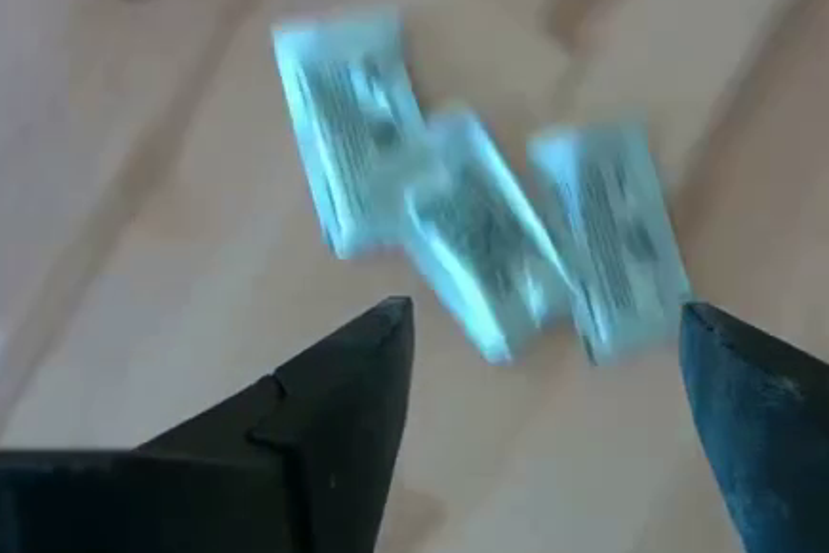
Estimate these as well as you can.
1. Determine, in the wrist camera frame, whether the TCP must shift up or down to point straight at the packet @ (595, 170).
up
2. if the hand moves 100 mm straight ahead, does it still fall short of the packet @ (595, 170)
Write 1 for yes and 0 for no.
0
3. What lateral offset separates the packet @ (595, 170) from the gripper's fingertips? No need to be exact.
16 mm to the right
